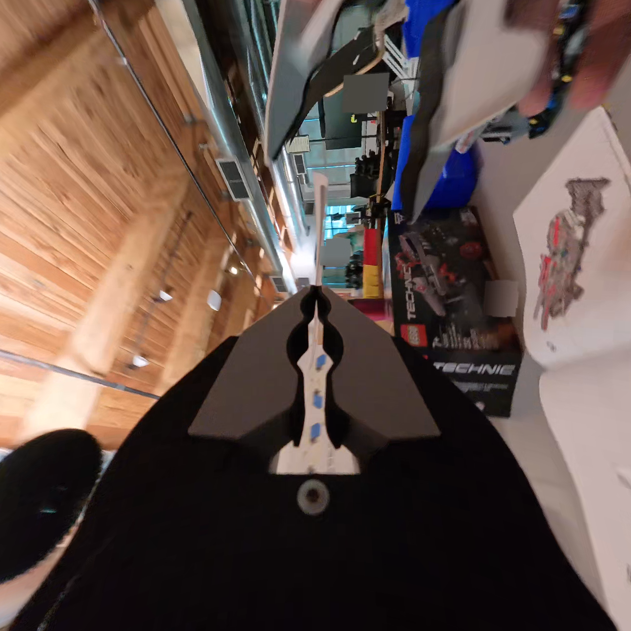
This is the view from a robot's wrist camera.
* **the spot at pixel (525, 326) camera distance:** 271mm
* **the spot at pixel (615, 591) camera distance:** 189mm
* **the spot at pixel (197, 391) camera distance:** 76mm
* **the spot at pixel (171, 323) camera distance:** 3608mm
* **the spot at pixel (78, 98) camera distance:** 2366mm
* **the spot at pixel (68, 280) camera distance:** 2330mm
